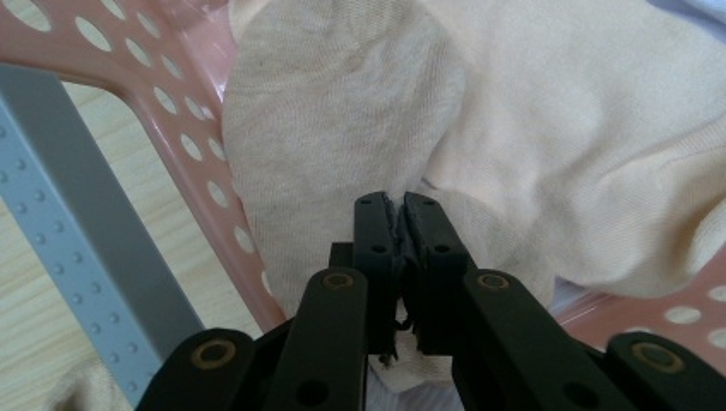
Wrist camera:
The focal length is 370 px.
Input: How far does the spot at (264,43) lie from the point of view of this shot in cm?
Output: 12.7
Input: Checking: how far is the beige cloth at (360,129) from my camera right now in cm?
Output: 10.4
Input: Less than 3.3 cm between the lens and the grey bar at (77,232)?
Output: no
Input: I'm trying to figure out if the spot at (452,120) or the spot at (516,391) is closer to the camera. Which?
Output: spot at (516,391)
